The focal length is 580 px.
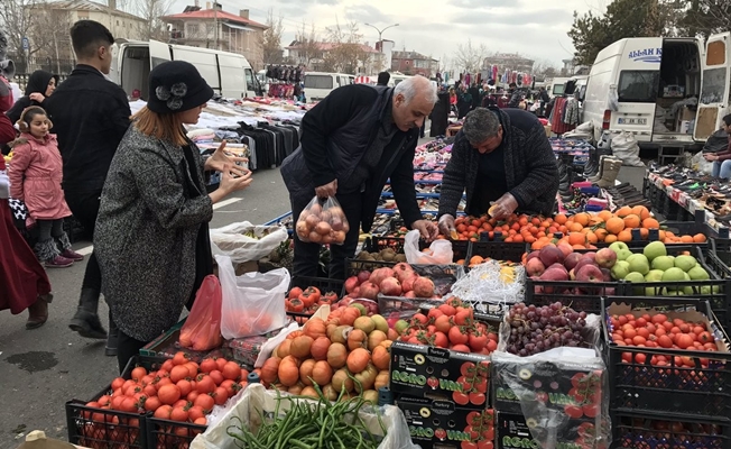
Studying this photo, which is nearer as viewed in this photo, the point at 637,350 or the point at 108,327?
the point at 637,350

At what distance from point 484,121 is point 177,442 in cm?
280

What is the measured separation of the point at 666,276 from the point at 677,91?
14126mm

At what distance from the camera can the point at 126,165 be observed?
2.77 meters

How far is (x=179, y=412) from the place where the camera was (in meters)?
2.47

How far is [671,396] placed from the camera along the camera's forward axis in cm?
222

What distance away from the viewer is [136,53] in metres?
17.8

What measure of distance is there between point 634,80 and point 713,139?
135 inches

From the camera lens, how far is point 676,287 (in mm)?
2916

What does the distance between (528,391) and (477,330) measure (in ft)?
1.38

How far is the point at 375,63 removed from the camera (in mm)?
73625

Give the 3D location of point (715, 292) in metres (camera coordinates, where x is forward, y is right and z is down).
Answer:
(2.88, 1.74, 0.34)

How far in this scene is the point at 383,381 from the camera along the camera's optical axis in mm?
2449

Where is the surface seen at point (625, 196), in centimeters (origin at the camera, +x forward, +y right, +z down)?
(750, 335, -36)

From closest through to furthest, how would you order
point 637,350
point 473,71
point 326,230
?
point 637,350 < point 326,230 < point 473,71

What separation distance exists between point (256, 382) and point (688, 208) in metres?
6.53

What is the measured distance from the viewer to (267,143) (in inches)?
531

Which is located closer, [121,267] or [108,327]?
[121,267]

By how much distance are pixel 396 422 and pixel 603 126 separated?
13694 millimetres

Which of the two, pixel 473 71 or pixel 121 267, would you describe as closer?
pixel 121 267

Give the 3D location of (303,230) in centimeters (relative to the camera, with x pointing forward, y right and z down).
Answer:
(372, -40, 4)

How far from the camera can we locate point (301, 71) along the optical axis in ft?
128

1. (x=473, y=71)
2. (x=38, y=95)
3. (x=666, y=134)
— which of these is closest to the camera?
(x=38, y=95)
